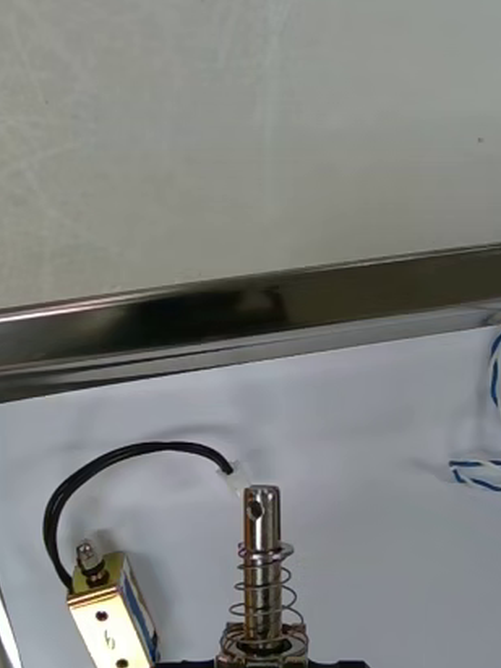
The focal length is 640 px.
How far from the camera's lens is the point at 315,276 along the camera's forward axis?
0.417 ft

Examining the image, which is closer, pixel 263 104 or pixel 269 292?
pixel 269 292

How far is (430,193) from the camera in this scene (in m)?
0.160

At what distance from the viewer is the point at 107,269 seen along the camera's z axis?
0.152 meters

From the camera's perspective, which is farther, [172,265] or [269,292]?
[172,265]

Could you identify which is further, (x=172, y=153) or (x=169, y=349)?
(x=172, y=153)

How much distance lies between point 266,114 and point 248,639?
4.44 inches

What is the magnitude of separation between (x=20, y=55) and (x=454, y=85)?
100mm

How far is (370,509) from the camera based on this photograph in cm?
17.1

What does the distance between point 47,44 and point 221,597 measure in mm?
141

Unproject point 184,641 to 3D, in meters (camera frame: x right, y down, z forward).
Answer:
(-0.018, 0.085, 0.170)

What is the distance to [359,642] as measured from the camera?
178 mm

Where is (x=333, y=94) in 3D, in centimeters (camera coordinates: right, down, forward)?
(1.9, -5.6, 15.2)

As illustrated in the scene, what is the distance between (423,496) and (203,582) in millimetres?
65

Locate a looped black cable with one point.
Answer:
[133,448]

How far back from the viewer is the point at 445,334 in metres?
0.165

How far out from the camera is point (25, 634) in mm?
163

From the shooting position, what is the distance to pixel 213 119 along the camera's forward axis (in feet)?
0.490
